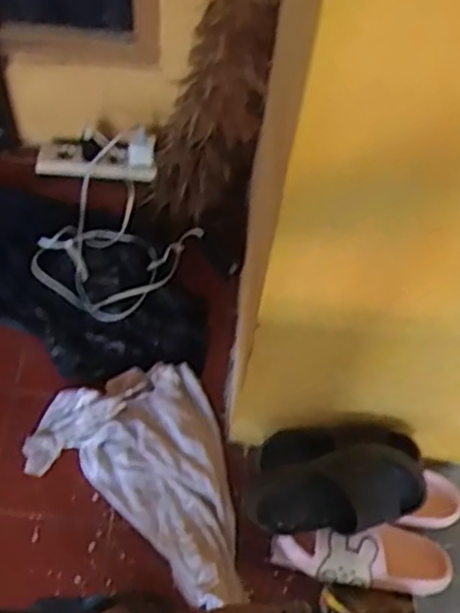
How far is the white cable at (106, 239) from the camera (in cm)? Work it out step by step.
Edges: (132, 183), (54, 292)
Physical size parallel to the image plane ≈ 25.7 cm
Size in pixels = √((132 − 54)² + (292 − 183)²) = 134 px
Focal length ≈ 700 px
Distance = focal length × physical size ÷ size in pixels = 700 × 25.7 ÷ 134 = 134.3 cm
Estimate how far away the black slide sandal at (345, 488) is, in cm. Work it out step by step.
Edges: (248, 517), (421, 467)
Physical size parallel to the image plane ≈ 24.5 cm
Size in pixels = √((421 − 248)² + (517 − 467)²) = 180 px
Distance = focal length × physical size ÷ size in pixels = 700 × 24.5 ÷ 180 = 95.3 cm
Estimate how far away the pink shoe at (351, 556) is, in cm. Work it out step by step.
Edges: (271, 540), (453, 567)
Physical size parallel to the image plane ≈ 26.1 cm
Size in pixels = √((453 − 271)² + (567 − 540)²) = 184 px
Distance = focal length × physical size ÷ size in pixels = 700 × 26.1 ÷ 184 = 99.3 cm
